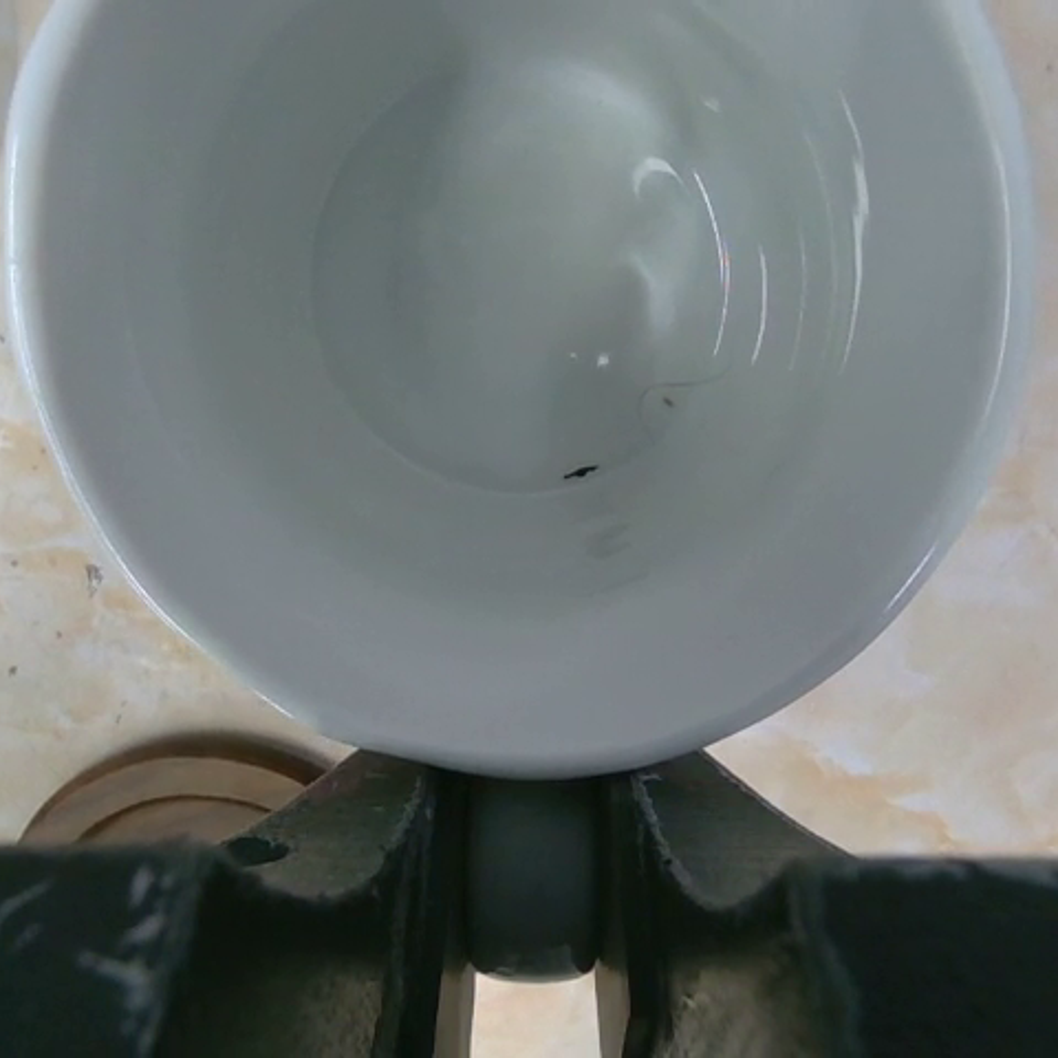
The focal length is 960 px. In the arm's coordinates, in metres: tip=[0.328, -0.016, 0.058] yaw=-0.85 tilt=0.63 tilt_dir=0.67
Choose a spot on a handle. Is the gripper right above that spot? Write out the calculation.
Handle: at (530, 849)
Where the gripper would land: (539, 666)
Gap right in the picture ≈ -0.002 m
Gap up in the picture ≈ -0.002 m
Picture right, in the arm's axes = (cos(yaw), sin(yaw)) = (cos(-0.85), sin(-0.85)) = (0.660, -0.751)
Picture up, in the arm's axes = (-sin(yaw), cos(yaw)) = (0.751, 0.660)
Move = gap right × picture right + gap up × picture up = -0.002 × (0.660, -0.751) + (-0.002) × (0.751, 0.660) = (-0.003, 0.000) m
Goal = tip + move = (0.328, -0.016) + (-0.003, 0.000) = (0.325, -0.016) m
Length of the move = √((-0.003)² + 0.000²) = 0.003 m
Lined up (within 0.02 m)? 0.003 < 0.02, so yes
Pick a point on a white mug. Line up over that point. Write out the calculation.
White mug: at (510, 333)
Where the gripper would land: (539, 666)
Gap right in the picture ≈ -0.005 m
Gap up in the picture ≈ 0.051 m
Picture right, in the arm's axes = (cos(yaw), sin(yaw)) = (cos(-0.85), sin(-0.85)) = (0.660, -0.751)
Picture up, in the arm's axes = (-sin(yaw), cos(yaw)) = (0.751, 0.660)
Move = gap right × picture right + gap up × picture up = -0.005 × (0.660, -0.751) + 0.051 × (0.751, 0.660) = (0.035, 0.037) m
Goal = tip + move = (0.328, -0.016) + (0.035, 0.037) = (0.363, 0.021) m
Length of the move = √(0.035² + 0.037²) = 0.051 m
Already lined up (within 0.02 m)? 0.051 ≥ 0.02, so no
